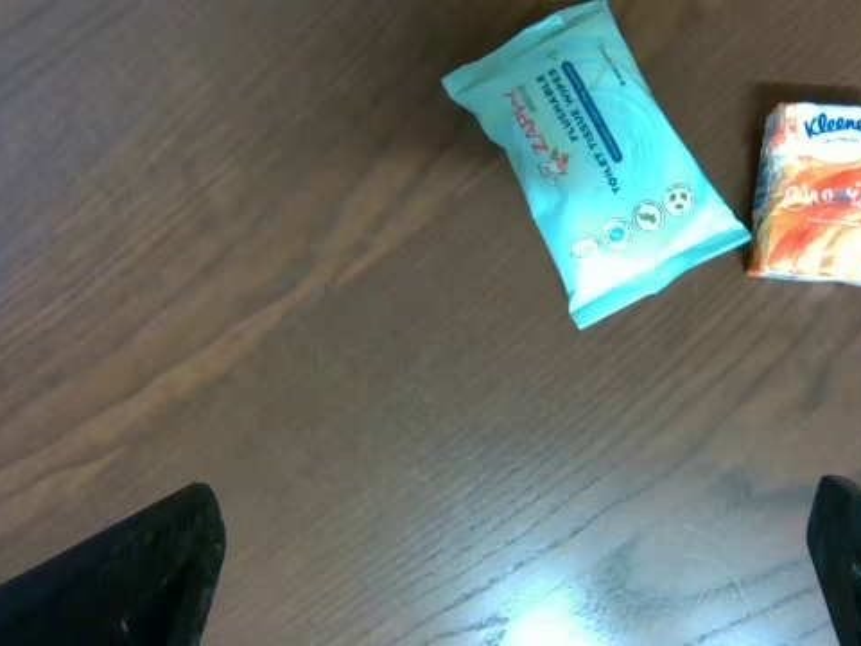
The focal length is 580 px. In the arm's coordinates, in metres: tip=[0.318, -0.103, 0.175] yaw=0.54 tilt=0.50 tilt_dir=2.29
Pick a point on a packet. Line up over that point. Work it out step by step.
Packet: at (836, 146)
Where the gripper would land: (544, 418)
Offset right in the picture: about 0.121 m
Offset up in the picture: about 0.118 m
Picture right, in the arm's axes = (cos(yaw), sin(yaw)) = (cos(0.54), sin(0.54)) = (0.858, 0.514)
Picture up, in the arm's axes = (-sin(yaw), cos(yaw)) = (-0.514, 0.858)
Move = offset right * picture right + offset up * picture up = 0.121 * (0.858, 0.514) + 0.118 * (-0.514, 0.858) = (0.043, 0.163) m
New position = tip + move = (0.318, -0.103) + (0.043, 0.163) = (0.361, 0.060) m
Distance to move = sqrt(0.043^2 + 0.163^2) = 0.169 m
Lined up to begin with (within 0.02 m)? 0.169 >= 0.02, so no
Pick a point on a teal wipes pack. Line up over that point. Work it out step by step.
Teal wipes pack: at (632, 216)
Where the gripper would land: (544, 418)
Offset right in the picture: about 0.038 m
Offset up in the picture: about 0.090 m
Picture right, in the arm's axes = (cos(yaw), sin(yaw)) = (cos(0.54), sin(0.54)) = (0.858, 0.514)
Picture up, in the arm's axes = (-sin(yaw), cos(yaw)) = (-0.514, 0.858)
Move = offset right * picture right + offset up * picture up = 0.038 * (0.858, 0.514) + 0.090 * (-0.514, 0.858) = (-0.014, 0.097) m
New position = tip + move = (0.318, -0.103) + (-0.014, 0.097) = (0.304, -0.006) m
Distance to move = sqrt((-0.014)^2 + 0.097^2) = 0.098 m
Lined up to begin with (within 0.02 m)? 0.098 >= 0.02, so no
